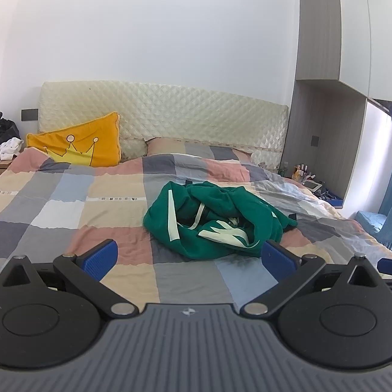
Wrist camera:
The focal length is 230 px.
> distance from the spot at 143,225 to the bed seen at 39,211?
15.6 in
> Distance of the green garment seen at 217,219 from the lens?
28.0 in
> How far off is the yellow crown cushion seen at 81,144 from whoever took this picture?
47.0 in
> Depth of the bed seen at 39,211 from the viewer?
26.8 in
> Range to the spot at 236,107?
58.7 in
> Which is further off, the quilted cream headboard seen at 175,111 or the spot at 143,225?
The quilted cream headboard seen at 175,111
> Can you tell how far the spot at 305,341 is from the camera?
1.8 in
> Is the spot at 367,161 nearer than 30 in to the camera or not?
No
